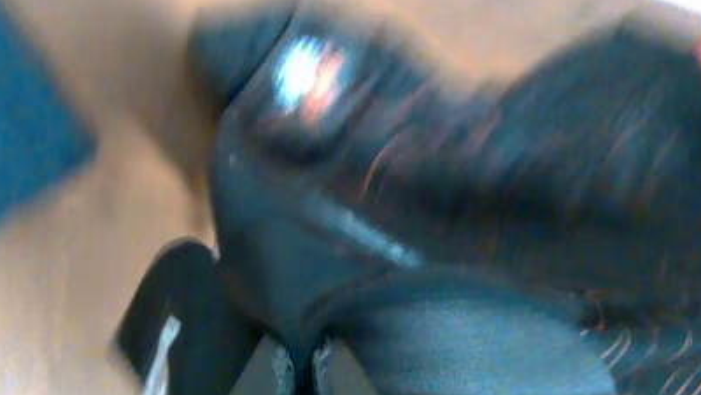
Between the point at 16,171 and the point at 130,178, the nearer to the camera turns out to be the point at 16,171.
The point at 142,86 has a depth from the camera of 0.40 m.
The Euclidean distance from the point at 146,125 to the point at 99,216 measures 0.07 m.
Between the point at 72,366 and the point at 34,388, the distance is 0.02 m.
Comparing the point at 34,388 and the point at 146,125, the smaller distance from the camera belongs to the point at 34,388.
